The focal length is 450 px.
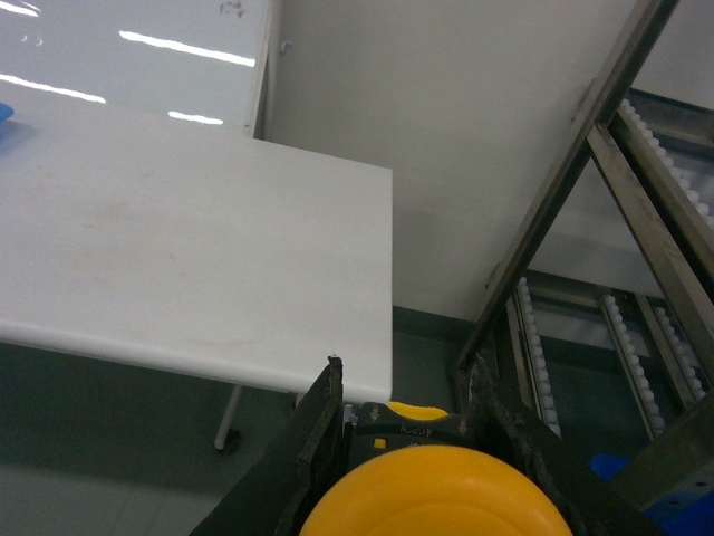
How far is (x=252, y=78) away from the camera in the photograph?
769 millimetres

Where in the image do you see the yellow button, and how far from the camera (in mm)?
(435,496), 62 mm

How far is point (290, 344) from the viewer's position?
0.450 meters

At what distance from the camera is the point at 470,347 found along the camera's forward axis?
1.297m

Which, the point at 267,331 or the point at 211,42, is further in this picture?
the point at 211,42

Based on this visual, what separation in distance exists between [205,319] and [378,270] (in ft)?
0.723

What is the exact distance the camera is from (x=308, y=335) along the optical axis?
465mm

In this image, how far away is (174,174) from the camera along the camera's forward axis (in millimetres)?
637

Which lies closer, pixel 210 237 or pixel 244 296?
pixel 244 296

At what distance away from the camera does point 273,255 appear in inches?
21.64

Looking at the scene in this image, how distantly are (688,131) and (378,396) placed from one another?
1.088 meters

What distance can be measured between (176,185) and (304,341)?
31.7cm

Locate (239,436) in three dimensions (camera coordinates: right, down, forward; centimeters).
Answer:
(-30.7, 37.8, 109.9)

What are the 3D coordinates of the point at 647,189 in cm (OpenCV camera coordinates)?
(48.0, -15.6, 77.1)

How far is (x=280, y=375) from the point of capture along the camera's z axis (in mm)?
421

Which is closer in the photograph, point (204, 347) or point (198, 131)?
point (204, 347)

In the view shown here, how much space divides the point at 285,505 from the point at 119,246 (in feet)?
1.701

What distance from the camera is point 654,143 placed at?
2.940 feet
